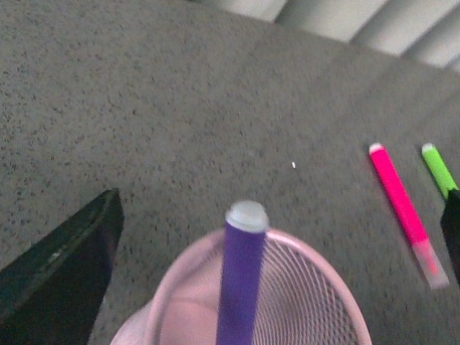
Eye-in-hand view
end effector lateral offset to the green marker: right by 20.7 cm
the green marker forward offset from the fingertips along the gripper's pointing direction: 26.6 cm
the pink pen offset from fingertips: right by 14.2 cm; down by 18.8 cm; forward by 19.0 cm
